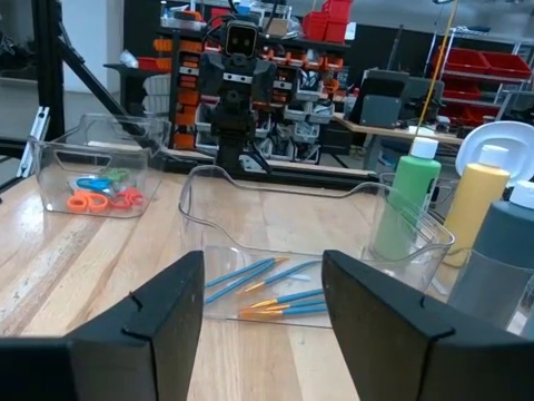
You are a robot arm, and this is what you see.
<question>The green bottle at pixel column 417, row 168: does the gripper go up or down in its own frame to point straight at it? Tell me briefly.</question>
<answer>Shift down.</answer>
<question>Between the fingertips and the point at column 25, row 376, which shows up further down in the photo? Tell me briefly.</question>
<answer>The point at column 25, row 376 is further down in the photo.</answer>
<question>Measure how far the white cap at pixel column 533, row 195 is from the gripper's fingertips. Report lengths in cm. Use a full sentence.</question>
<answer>The white cap at pixel column 533, row 195 is located 31.1 centimeters from the end effector's fingertips.</answer>
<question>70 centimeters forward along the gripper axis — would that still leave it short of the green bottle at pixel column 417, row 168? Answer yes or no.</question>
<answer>no</answer>
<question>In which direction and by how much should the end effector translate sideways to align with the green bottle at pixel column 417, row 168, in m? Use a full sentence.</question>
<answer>The off-center distance of the green bottle at pixel column 417, row 168 from the gripper centerline is 0.225 meters right.</answer>
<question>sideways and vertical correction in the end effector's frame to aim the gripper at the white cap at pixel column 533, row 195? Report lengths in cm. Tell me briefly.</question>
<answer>It's 24.6 centimeters right and 4.4 centimeters down.</answer>
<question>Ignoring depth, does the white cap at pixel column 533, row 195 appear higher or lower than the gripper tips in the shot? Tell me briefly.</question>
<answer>In the shot, the white cap at pixel column 533, row 195 appears higher than the gripper tips.</answer>
